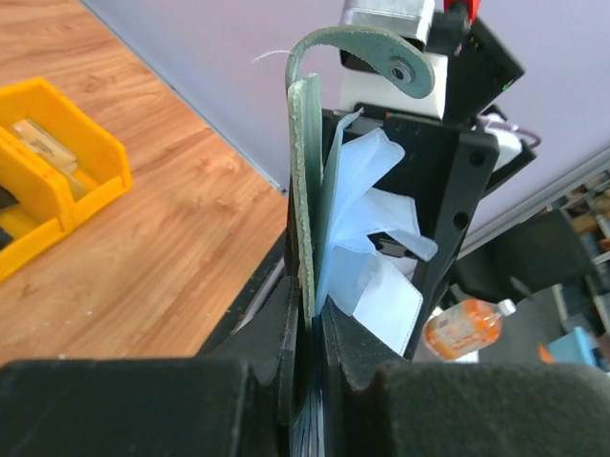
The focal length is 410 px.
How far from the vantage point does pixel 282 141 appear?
3.080 ft

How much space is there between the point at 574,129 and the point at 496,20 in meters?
0.249

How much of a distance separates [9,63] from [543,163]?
0.939 m

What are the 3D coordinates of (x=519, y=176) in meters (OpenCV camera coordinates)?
(0.431, -0.104, 0.812)

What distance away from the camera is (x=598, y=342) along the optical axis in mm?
4057

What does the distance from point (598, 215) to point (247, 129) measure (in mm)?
5934

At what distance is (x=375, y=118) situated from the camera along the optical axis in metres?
0.224

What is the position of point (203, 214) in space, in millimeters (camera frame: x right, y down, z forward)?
(-177, -24, 724)

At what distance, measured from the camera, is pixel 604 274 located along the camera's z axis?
4.640 metres

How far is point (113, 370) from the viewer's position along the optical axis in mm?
34

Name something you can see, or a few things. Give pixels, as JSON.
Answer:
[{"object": "card holder", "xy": [303, 190]}]

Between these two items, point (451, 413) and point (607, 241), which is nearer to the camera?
point (451, 413)

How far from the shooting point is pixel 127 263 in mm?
576

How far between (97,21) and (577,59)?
2.961 feet

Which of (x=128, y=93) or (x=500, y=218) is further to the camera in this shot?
(x=500, y=218)

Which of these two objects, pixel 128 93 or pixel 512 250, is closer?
pixel 128 93

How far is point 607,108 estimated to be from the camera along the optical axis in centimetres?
71.1

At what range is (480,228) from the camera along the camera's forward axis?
34.96 inches
